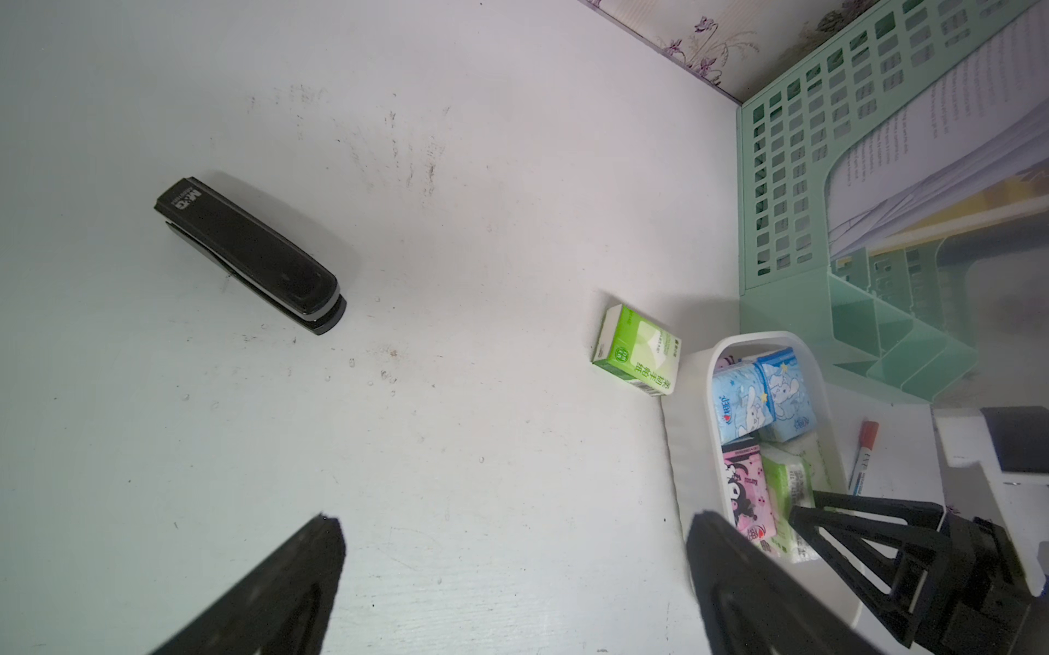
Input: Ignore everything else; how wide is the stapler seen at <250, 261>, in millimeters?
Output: 32 mm
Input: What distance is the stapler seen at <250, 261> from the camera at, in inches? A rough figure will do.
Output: 8 in
